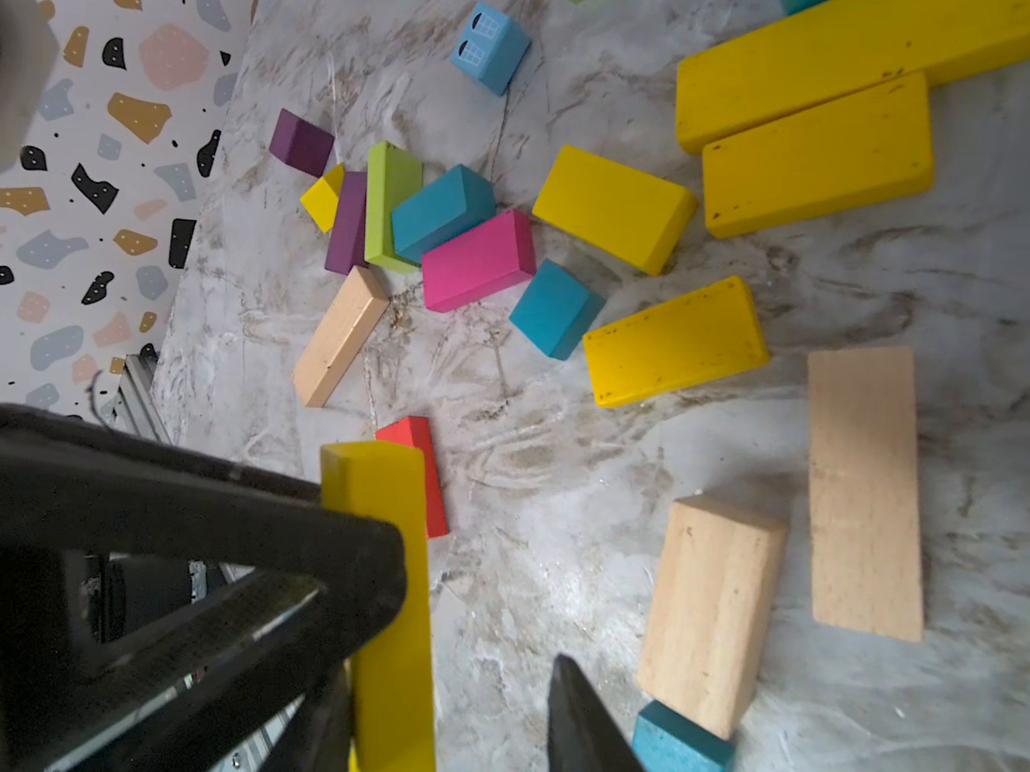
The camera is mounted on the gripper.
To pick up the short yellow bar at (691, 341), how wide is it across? ~29 mm
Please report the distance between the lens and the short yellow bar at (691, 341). ~181 mm
